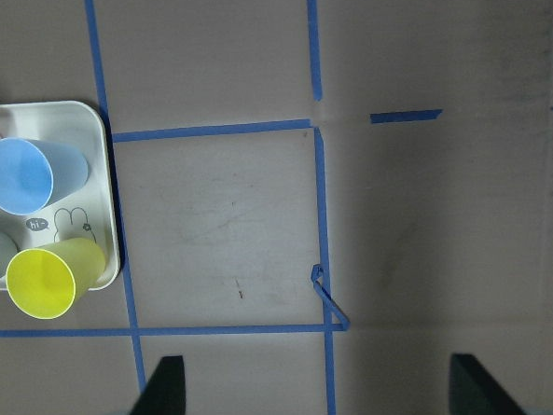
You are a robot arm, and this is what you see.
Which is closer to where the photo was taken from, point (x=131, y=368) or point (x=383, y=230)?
point (x=383, y=230)

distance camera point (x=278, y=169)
18.9 in

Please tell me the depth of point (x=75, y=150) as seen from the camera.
19.3 in

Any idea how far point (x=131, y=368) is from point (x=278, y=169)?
12.6 in

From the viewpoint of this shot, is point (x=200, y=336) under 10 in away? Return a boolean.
false

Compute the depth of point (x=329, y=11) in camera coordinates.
17.3 in

